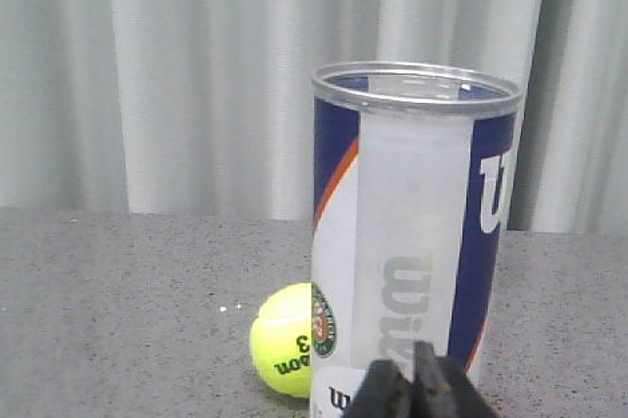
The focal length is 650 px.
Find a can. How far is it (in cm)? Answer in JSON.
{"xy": [413, 138], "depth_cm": 21.1}
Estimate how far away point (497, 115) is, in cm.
21.7
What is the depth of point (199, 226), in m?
0.622
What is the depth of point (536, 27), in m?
0.616
